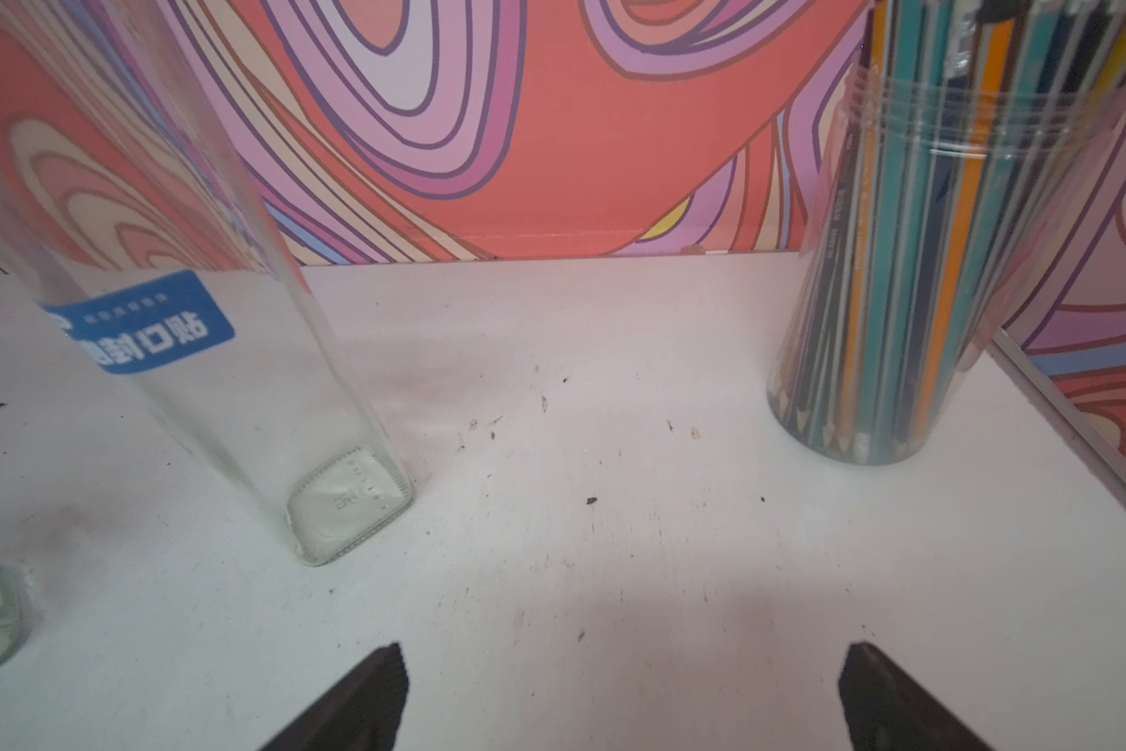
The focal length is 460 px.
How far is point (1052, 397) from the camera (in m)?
0.281
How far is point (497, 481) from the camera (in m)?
0.234
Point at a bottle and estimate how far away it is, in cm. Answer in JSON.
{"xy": [188, 271], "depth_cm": 12.5}
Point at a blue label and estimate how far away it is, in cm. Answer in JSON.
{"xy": [147, 326], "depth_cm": 12.3}
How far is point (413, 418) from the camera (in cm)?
26.8
